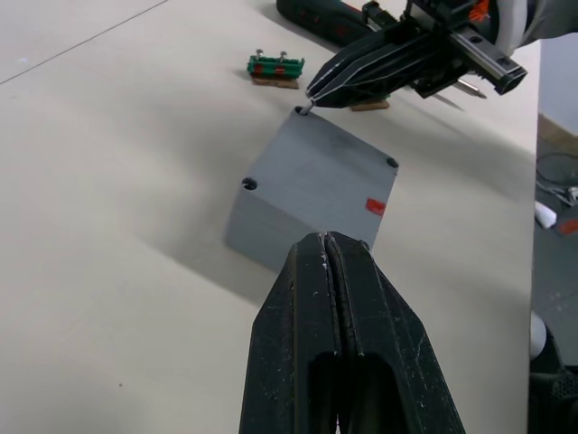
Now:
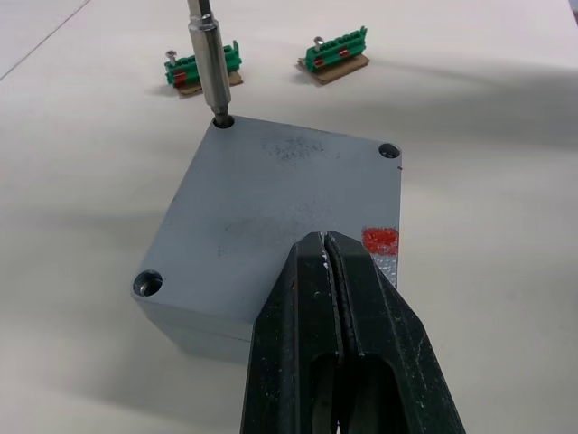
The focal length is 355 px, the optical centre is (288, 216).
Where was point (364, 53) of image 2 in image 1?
[387, 100]
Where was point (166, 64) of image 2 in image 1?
[251, 57]
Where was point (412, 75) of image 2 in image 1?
[417, 126]
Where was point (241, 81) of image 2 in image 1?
[297, 87]
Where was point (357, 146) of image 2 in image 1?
[375, 149]
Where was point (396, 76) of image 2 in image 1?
[407, 123]
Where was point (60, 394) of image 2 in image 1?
[144, 239]
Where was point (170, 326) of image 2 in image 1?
[240, 211]
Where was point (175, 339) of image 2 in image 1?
[232, 225]
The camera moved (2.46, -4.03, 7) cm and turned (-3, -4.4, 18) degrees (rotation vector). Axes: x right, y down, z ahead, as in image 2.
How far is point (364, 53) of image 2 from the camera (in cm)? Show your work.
Match in image 1: (387, 100)
Lens distortion: small
With the camera's turn undone = (387, 100) rotated by (3, 4.4, -18) degrees = (373, 46)
Shift in x = 373 − 364 = 9 px, too small to triangulate
Depth ≈ 26.0 cm
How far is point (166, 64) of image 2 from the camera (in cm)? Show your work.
Match in image 1: (251, 57)
Lens distortion: small
With the camera's turn undone = (251, 57) rotated by (3, 4.4, -18) degrees = (227, 52)
Shift in x = 227 − 166 = 61 px
Pixels from centre = 227 − 288 = -61 px
Depth = (focal length × move right − pixels from centre × move ahead) ÷ shift = (355 × 2.46 − (-61) × 7) ÷ 61 = (873.3 − (-427)) ÷ 61 = 1300.3 ÷ 61 = 21.3 cm
